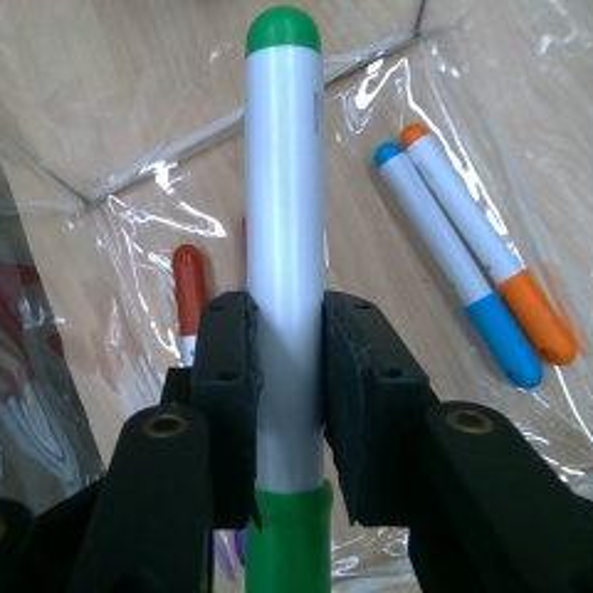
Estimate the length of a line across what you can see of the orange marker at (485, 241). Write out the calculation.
Real size: about 13.4 cm
Endpoints: (408, 127), (568, 362)
Size in pixels = sqrt((568 - 408)^2 + (362 - 127)^2) = 284 px
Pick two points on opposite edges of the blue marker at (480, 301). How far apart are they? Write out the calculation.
Real size: about 13.2 cm
Endpoints: (383, 147), (534, 385)
Size in pixels = sqrt((534 - 383)^2 + (385 - 147)^2) = 282 px
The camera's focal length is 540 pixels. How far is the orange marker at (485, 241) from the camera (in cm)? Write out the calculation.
Depth = focal length * real size / size in pixels = 540 * 13.4 / 284 = 25.5 cm
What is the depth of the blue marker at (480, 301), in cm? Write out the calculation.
Depth = focal length * real size / size in pixels = 540 * 13.2 / 282 = 25.3 cm
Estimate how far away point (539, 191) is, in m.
0.265
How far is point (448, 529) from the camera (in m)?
0.063
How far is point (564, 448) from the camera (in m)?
0.252
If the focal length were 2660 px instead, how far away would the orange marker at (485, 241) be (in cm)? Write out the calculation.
Depth = focal length * real size / size in pixels = 2660 * 13.4 / 284 = 125.5 cm
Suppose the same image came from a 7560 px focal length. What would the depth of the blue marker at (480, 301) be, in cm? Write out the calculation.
Depth = focal length * real size / size in pixels = 7560 * 13.2 / 282 = 353.9 cm
